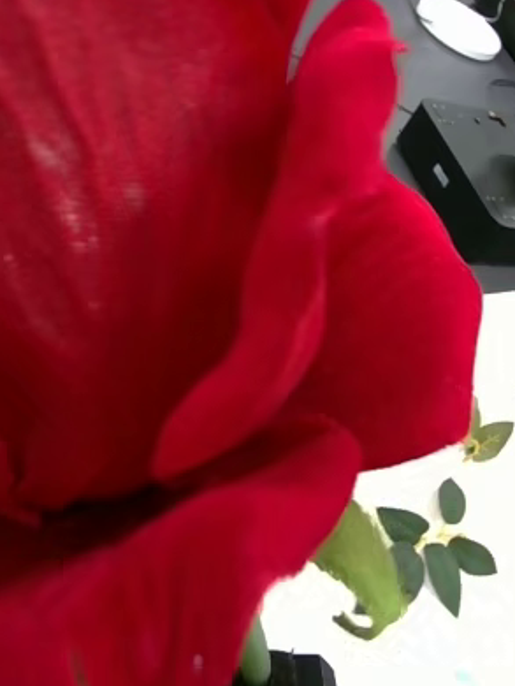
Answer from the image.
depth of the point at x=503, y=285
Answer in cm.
The camera is 213.8cm from the point at x=503, y=285.
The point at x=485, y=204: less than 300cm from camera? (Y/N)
Y
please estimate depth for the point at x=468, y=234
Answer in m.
I'd estimate 2.142m.
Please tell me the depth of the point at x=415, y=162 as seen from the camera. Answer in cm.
Approximately 235.7cm.
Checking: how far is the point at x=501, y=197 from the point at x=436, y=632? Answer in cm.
Straight line: 184.5cm.
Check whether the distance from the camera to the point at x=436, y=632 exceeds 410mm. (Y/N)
Y
